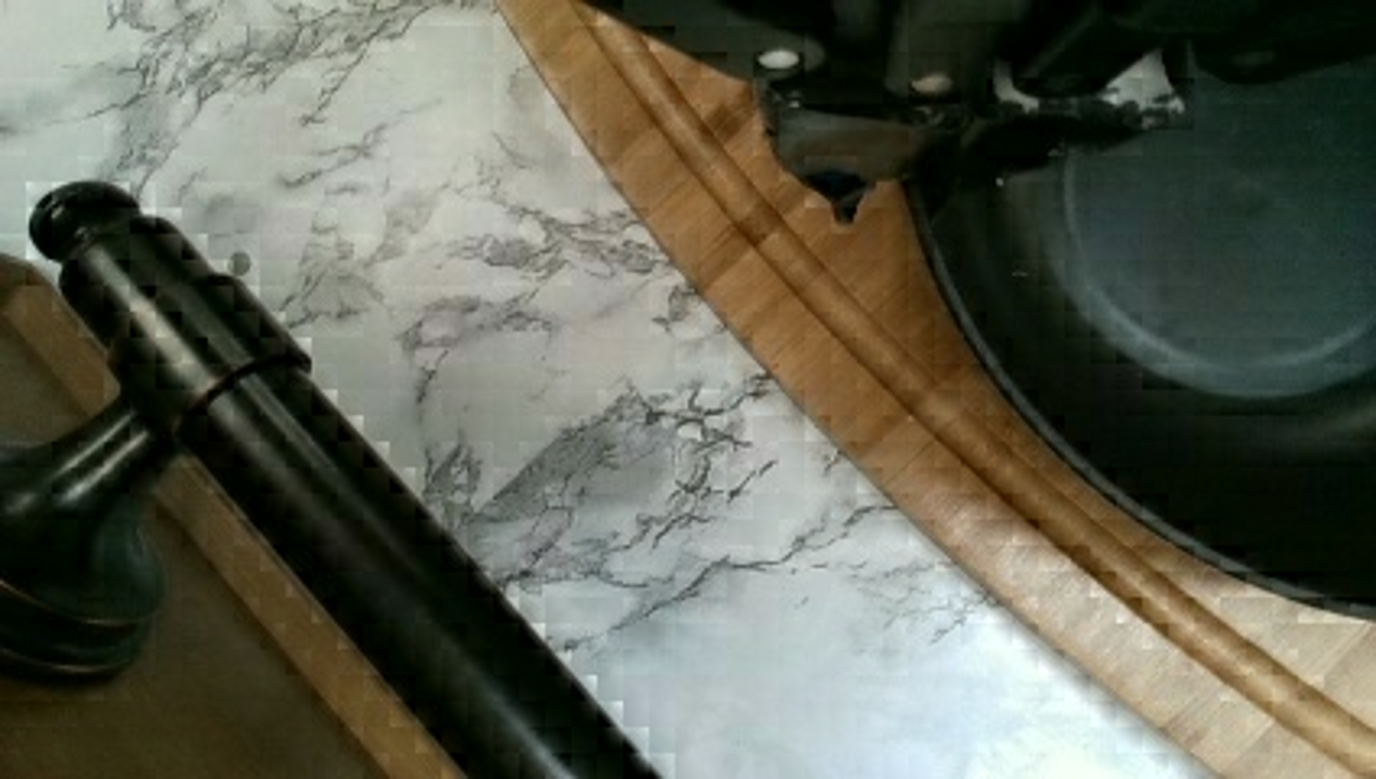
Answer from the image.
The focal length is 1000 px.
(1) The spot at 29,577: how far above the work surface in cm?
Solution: 9.4 cm
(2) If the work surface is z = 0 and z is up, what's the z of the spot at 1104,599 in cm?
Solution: 1.6 cm
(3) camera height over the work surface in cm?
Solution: 23.9 cm
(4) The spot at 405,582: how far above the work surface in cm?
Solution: 8.6 cm
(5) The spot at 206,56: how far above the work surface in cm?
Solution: 0.0 cm
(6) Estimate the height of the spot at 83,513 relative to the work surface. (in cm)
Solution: 8.6 cm
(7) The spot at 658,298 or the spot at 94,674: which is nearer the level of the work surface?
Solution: the spot at 658,298
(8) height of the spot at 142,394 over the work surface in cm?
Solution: 8.7 cm
